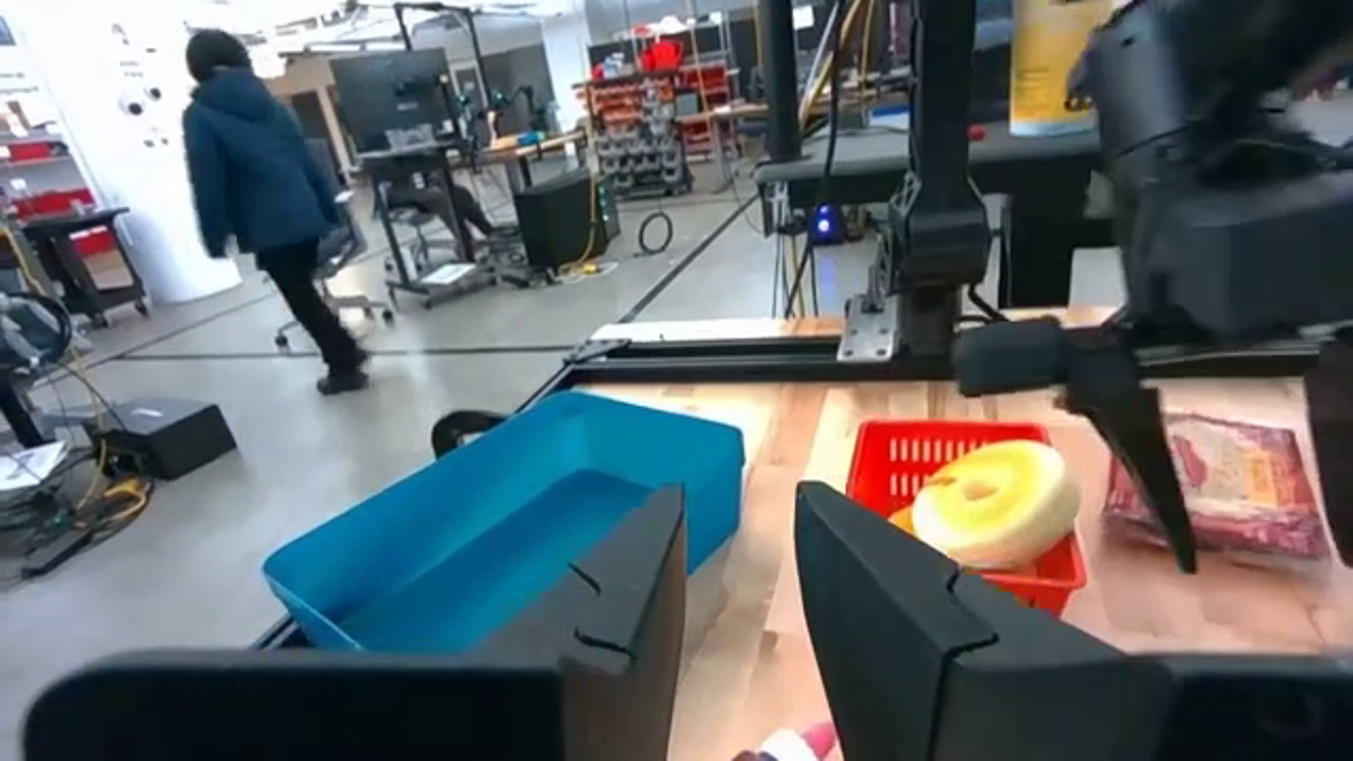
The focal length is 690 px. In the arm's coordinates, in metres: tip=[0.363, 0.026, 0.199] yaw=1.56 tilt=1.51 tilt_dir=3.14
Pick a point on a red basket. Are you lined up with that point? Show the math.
Red basket: pixel (931, 449)
Going straight down, the gripper lands: below the image
Error right in the image ≈ 0.127 m
Error up in the image ≈ 0.300 m
Image right, in the arm's axes = (cos(yaw), sin(yaw)) = (cos(1.56), sin(1.56)) = (0.011, 1.000)
Image up, in the arm's axes = (-sin(yaw), cos(yaw)) = (-1.000, 0.011)
Move = error right * image right + error up * image up = 0.127 * (0.011, 1.000) + 0.300 * (-1.000, 0.011) = (-0.299, 0.130) m
Goal = tip + move = (0.363, 0.026) + (-0.299, 0.130) = (0.064, 0.156) m
Length of the move = sqrt((-0.299)^2 + 0.130^2) = 0.326 m
Lined up (within 0.02 m)? 0.326 >= 0.02, so no
